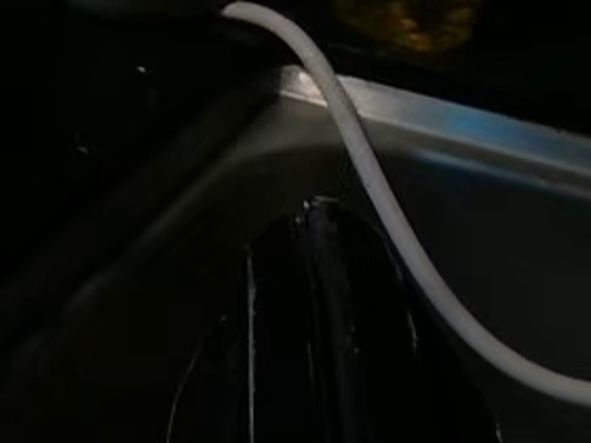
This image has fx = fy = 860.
Range to the point at (412, 121)? [mm]
437 mm

How much larger is the depth of the point at (433, 136) than that of the point at (93, 138)? [mm]
68 mm

How far back from the lens is the point at (454, 41)? [mm]
453 mm

Identify whichever of the point at (355, 357) and the point at (478, 79) lies farther from the camera.
the point at (478, 79)

what depth is the point at (87, 351) at
[mm]
335 mm

